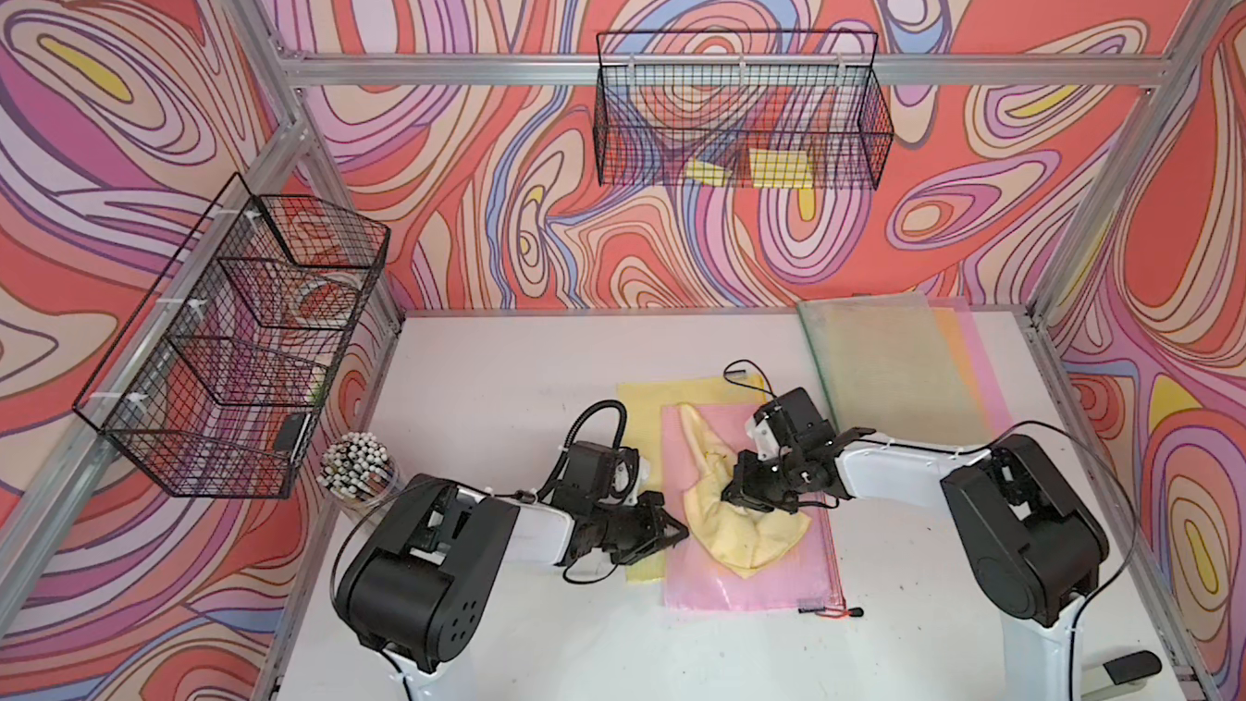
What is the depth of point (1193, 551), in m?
0.903
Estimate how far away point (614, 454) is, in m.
0.827
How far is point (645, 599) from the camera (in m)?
0.895
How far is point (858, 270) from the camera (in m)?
1.207
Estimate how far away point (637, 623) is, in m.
0.883
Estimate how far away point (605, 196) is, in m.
1.093
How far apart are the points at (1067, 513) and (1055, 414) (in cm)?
61.1
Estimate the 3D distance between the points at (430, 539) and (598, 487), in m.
0.277
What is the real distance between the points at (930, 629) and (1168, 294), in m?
0.566
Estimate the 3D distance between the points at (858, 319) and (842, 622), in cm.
55.1
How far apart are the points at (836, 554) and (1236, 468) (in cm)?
49.2
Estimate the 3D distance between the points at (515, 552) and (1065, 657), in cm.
49.0
